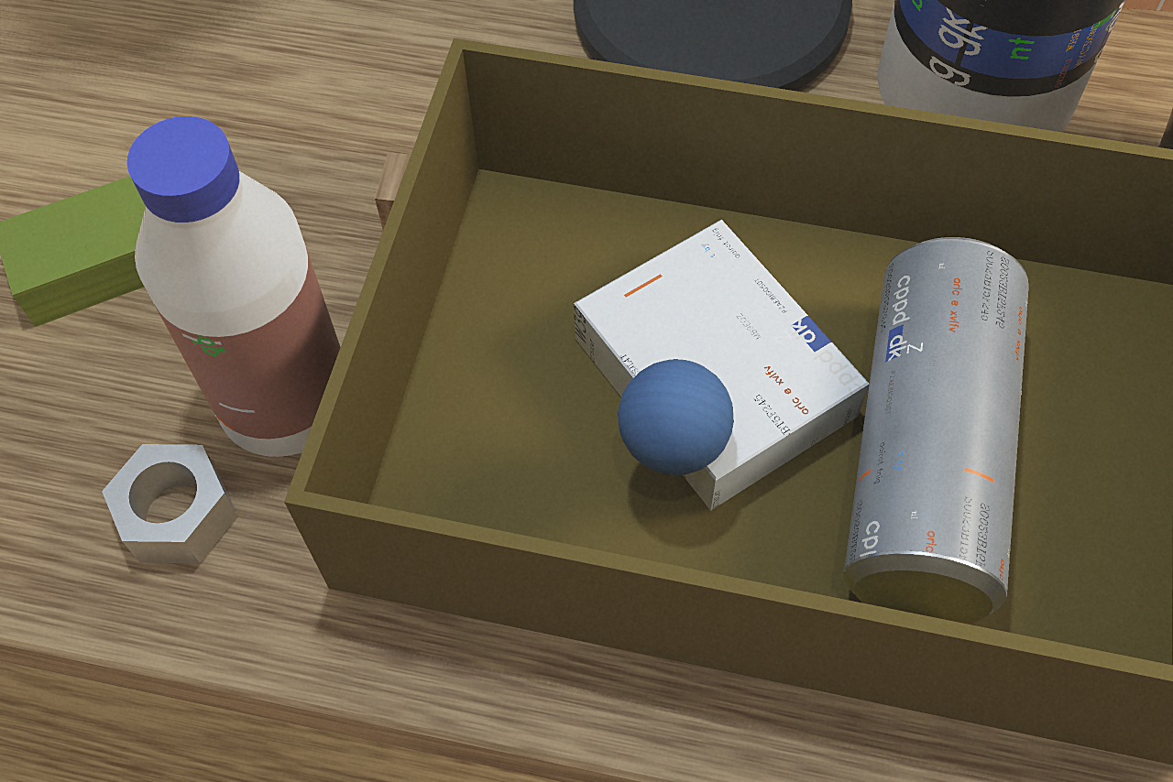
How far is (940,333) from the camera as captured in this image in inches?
18.14

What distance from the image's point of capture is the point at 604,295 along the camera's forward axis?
1.648 feet

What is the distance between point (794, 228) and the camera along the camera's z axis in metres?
0.55

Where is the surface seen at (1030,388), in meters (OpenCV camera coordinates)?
(0.172, -0.001, 0.510)

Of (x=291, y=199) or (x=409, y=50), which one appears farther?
(x=409, y=50)

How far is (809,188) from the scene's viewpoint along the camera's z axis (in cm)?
53.0

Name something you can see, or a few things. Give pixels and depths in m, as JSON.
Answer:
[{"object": "ball", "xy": [675, 417], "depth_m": 0.434}, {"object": "nut", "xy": [154, 480], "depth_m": 0.489}]

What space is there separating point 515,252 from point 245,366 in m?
0.14

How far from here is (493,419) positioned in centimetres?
50.7

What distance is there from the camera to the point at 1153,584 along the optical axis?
18.52 inches

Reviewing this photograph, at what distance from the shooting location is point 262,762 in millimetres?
1113

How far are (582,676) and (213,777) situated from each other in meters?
0.75

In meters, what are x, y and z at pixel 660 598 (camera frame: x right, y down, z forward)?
(0.023, 0.065, 0.413)

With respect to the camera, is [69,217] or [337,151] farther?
[337,151]

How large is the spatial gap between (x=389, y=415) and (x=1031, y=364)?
24.9 centimetres

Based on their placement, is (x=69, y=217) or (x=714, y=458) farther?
(x=69, y=217)

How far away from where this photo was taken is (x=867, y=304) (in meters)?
0.53

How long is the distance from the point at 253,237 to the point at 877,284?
0.25 metres
